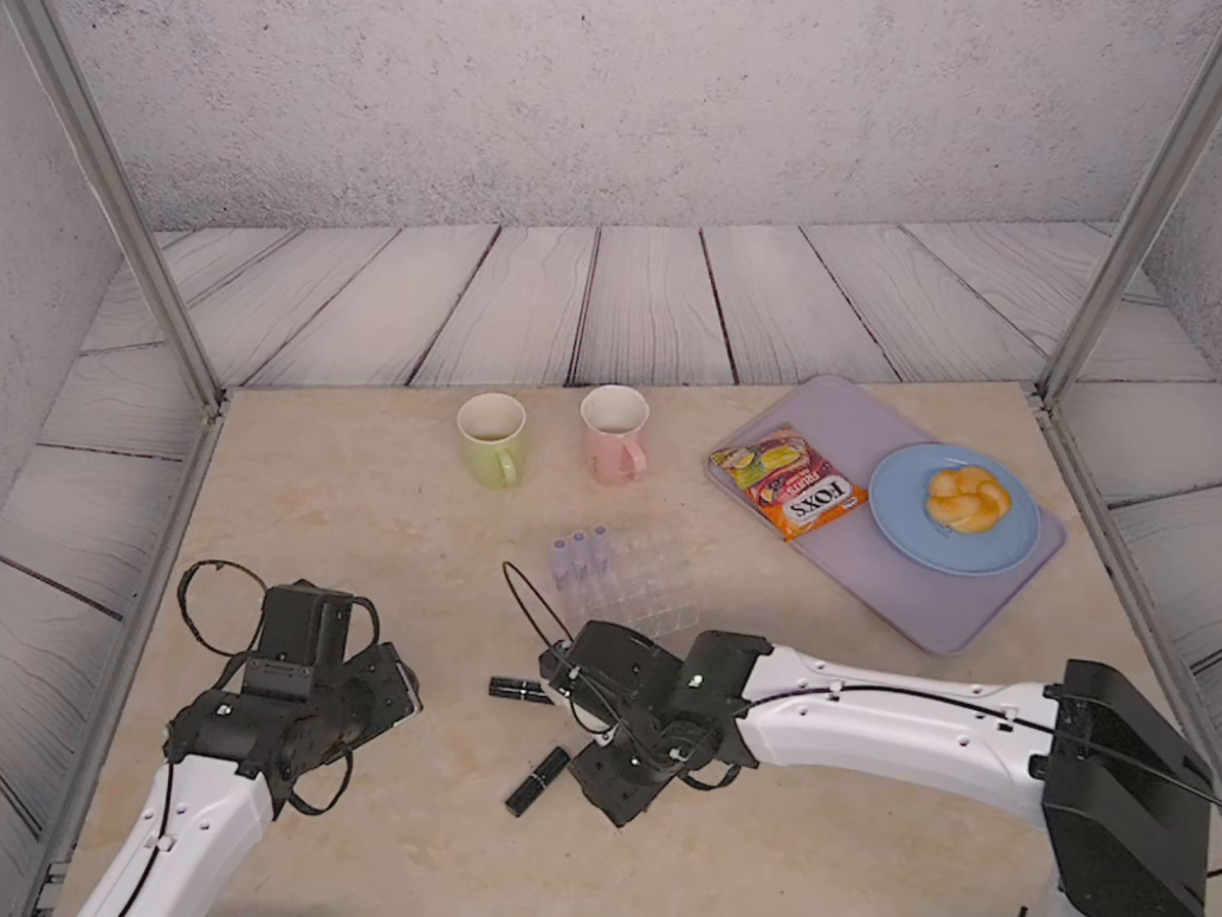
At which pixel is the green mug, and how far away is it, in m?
(491, 424), 1.083 m
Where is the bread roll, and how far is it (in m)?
(968, 501), 1.065 m
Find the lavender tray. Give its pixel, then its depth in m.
(859, 431), 1.187 m
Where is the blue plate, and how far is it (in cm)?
(897, 499), 108.8 cm
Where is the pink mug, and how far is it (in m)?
(614, 417), 1.080 m
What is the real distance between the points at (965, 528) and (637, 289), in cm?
49.6
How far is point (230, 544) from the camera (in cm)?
108.2
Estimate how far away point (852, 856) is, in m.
0.84
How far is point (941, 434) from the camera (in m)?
1.19
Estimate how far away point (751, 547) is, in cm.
106.7
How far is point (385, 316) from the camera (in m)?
1.19
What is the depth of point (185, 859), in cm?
49.0
